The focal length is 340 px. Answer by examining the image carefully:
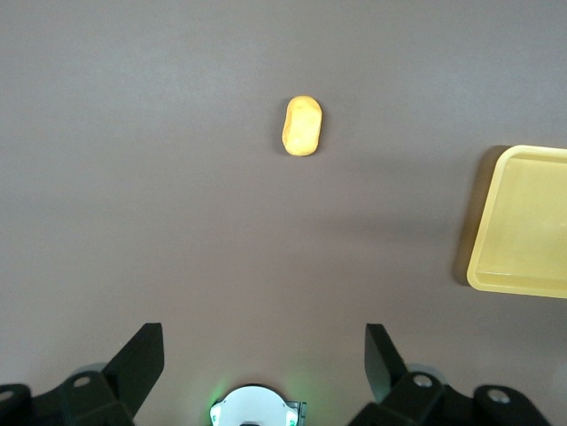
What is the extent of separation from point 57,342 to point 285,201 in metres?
0.56

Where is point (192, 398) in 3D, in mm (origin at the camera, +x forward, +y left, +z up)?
(737, 202, -391)

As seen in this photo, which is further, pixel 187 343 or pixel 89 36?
pixel 187 343

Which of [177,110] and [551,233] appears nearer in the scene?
[177,110]

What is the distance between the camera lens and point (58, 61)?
555mm

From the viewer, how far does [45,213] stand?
0.63 m

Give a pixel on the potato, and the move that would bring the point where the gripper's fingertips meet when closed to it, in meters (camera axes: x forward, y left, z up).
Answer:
(301,125), offset (0.361, -0.034, 0.201)

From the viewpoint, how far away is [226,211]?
61.7 cm

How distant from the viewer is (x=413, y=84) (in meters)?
0.55

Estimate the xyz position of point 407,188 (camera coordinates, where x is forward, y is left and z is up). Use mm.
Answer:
(597, -210, 49)

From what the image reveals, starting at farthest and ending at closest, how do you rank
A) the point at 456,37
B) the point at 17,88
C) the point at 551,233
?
the point at 551,233, the point at 17,88, the point at 456,37

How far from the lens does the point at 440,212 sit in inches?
23.88

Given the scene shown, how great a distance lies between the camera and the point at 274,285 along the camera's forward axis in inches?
25.76

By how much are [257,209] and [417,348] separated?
0.42 m

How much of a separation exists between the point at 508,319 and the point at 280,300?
1.458 ft

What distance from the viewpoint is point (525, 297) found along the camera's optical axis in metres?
0.65

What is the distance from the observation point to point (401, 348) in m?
0.69

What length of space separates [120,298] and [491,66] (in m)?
0.78
